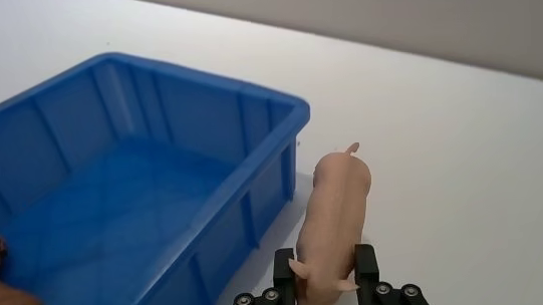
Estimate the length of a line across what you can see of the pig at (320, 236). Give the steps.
Real size ≈ 2.6 cm
Opposite edges: (299, 233), (358, 243)
Size in pixels = √((358 - 299)² + (243 - 233)²) = 60 px
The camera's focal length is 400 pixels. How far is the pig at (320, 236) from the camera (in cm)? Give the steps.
Distance = focal length · real size / size in pixels = 400 · 2.6 / 60 = 17.3 cm
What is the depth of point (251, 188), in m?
0.214
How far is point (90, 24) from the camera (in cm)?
53.1
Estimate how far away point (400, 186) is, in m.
0.305
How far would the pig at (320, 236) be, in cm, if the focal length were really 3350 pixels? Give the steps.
Distance = focal length · real size / size in pixels = 3350 · 2.6 / 60 = 145.2 cm
